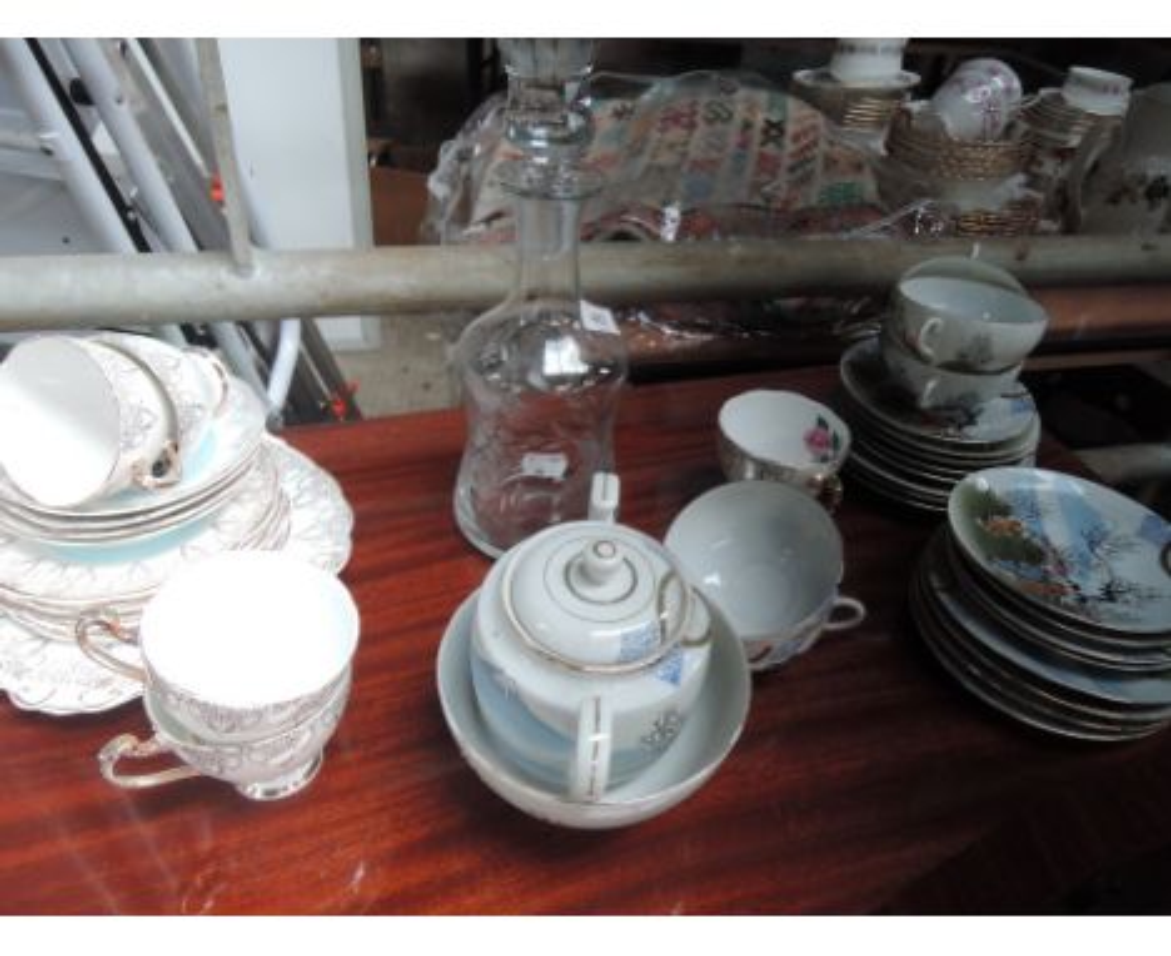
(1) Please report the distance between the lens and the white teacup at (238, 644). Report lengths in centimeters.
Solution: 51.8 centimetres
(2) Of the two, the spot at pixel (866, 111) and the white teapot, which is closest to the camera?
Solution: the white teapot
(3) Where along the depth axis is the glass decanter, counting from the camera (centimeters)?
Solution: 67.6 centimetres
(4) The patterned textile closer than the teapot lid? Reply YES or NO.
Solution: NO
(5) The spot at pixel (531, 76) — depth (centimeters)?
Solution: 54.9 centimetres
